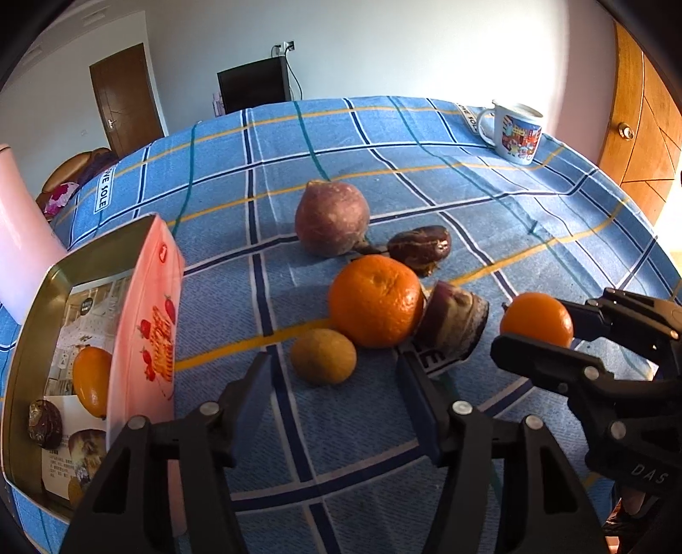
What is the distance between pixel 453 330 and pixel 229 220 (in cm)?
19.3

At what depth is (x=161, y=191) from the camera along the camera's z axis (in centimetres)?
25.9

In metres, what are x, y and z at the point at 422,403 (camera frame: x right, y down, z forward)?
(0.030, 0.038, 0.080)

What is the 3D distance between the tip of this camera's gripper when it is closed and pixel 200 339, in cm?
7.8

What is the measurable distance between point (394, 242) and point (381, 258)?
34 millimetres

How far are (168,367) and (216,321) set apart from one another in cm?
4.0

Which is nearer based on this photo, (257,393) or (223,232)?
(257,393)

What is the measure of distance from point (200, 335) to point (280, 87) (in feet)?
5.172

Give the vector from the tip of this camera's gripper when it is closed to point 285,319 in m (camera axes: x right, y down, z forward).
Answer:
(-0.026, -0.019, 0.010)

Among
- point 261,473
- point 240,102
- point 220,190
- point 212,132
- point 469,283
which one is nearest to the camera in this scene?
point 261,473

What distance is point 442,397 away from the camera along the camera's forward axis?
8.0 centimetres

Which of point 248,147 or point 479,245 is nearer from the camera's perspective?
point 479,245

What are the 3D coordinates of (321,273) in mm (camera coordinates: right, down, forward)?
(-8, -11, 163)

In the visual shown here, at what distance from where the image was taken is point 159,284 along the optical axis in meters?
0.133

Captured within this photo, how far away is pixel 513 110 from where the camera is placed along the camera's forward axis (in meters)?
0.250

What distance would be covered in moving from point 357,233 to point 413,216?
7.4 cm

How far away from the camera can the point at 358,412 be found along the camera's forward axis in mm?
107

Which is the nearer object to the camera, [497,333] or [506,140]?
[497,333]

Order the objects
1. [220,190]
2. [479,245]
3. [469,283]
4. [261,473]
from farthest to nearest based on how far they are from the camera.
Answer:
[220,190]
[479,245]
[469,283]
[261,473]

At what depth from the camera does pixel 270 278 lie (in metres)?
0.163

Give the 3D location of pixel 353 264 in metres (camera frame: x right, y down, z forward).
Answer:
(0.009, -0.013, 0.124)

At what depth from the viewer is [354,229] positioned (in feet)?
0.490

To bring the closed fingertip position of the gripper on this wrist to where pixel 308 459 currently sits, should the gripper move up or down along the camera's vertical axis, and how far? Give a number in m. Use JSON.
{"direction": "down", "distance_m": 0.036}

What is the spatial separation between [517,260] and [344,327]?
14.9 cm

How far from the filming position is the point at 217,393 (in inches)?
4.49

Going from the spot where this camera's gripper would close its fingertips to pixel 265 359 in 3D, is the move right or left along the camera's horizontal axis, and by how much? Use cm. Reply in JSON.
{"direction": "left", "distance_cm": 2.9}

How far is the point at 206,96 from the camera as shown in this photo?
1.831m
